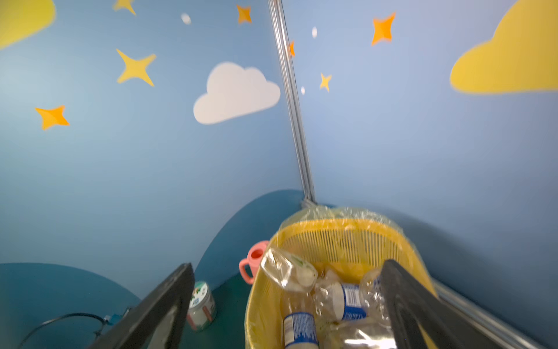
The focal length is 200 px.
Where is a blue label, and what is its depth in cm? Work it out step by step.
Pixel: (299, 324)
Opposite edges: (284, 331), (315, 328)
Size in pixels = √((315 − 284)² + (331 − 328)²) = 31 px
Actual size ≈ 5.3 cm
Distance from the camera = focal length × actual size ÷ size in pixels = 200 × 5.3 ÷ 31 = 34.2 cm
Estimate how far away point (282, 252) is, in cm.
36.6
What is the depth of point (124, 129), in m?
0.516
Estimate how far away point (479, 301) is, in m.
0.422
